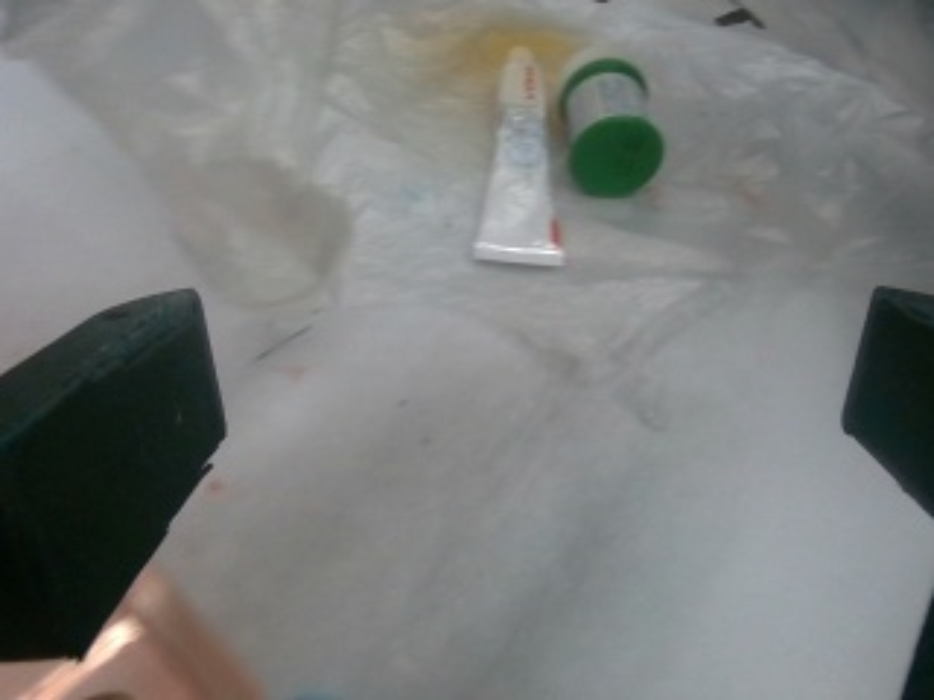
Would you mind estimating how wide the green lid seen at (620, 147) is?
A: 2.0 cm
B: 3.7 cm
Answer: B
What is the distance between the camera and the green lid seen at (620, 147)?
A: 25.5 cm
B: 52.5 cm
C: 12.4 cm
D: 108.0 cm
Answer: A
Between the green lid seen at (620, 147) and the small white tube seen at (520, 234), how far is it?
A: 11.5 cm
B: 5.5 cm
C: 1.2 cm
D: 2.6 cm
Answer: B
